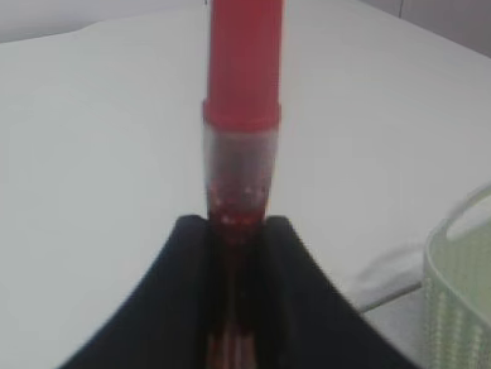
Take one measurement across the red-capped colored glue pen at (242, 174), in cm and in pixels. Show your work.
True size ≈ 1.2 cm
Opposite edges: (206, 173), (270, 175)
Size in pixels = √((270 - 206)² + (175 - 173)²) = 64 px
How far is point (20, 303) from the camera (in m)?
0.400
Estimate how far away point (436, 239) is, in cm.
32.7
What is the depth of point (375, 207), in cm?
49.5
